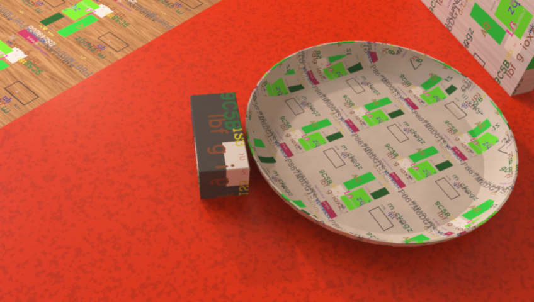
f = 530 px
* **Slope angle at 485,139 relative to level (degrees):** 31
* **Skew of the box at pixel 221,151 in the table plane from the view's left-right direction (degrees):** 80
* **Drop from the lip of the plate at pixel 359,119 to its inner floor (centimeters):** 2
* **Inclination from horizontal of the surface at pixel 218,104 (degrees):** 0
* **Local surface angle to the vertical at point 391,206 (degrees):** 90
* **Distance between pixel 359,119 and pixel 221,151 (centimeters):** 15
